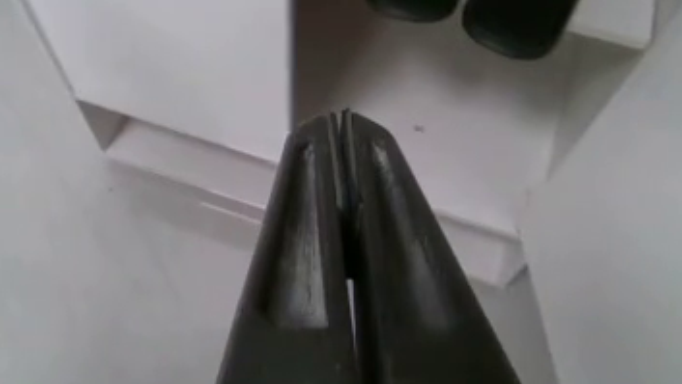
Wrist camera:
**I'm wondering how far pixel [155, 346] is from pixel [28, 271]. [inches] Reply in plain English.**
The vector from pixel [28, 271] to pixel [155, 346] has a length of 7.6 in.

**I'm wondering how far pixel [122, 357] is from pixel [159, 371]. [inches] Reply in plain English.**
The vector from pixel [159, 371] to pixel [122, 357] has a length of 1.8 in.

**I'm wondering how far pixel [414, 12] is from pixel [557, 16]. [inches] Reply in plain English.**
The vector from pixel [557, 16] to pixel [414, 12] has a length of 4.4 in.

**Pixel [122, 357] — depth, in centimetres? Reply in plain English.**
Along the camera's viewing axis, pixel [122, 357] is 71.1 cm out.

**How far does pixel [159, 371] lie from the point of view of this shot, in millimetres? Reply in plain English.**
Measured from the camera, pixel [159, 371] is 706 mm away.

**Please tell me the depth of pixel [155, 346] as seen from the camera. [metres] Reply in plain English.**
In this image, the depth of pixel [155, 346] is roughly 0.719 m.

